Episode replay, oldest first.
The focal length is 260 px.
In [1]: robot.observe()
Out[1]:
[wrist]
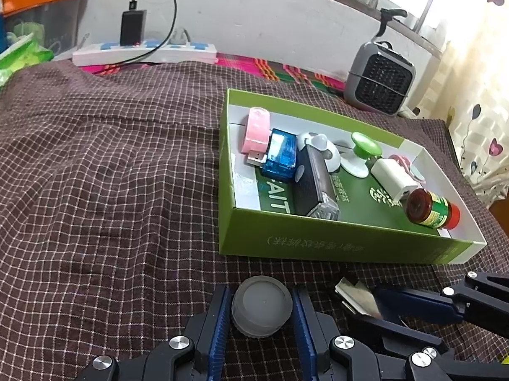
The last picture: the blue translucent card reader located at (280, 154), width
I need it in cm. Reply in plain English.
The breadth of the blue translucent card reader located at (280, 154) is about 2.2 centimetres.
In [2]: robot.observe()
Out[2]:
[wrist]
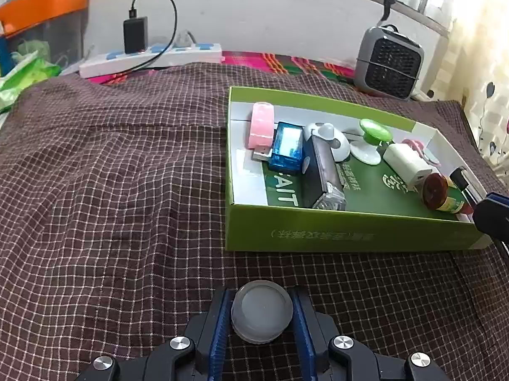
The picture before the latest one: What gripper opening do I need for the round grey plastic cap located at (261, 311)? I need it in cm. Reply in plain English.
To fit around the round grey plastic cap located at (261, 311), the fingers should spread 3.0 centimetres.
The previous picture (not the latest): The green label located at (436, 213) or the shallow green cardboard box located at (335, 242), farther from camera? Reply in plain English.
Of the two, the green label located at (436, 213) and the shallow green cardboard box located at (335, 242), the farther is the green label.
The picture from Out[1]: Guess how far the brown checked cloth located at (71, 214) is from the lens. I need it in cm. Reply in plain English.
From where the picture was taken, the brown checked cloth located at (71, 214) is about 12.5 centimetres away.
